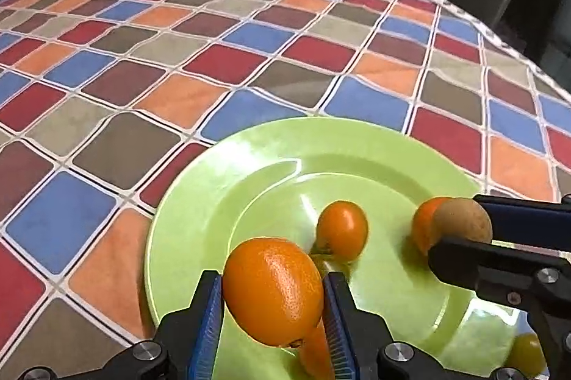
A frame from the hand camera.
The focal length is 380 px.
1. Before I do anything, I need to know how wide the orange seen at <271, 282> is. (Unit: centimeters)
3.1 cm
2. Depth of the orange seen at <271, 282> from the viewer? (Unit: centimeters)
10.9 cm
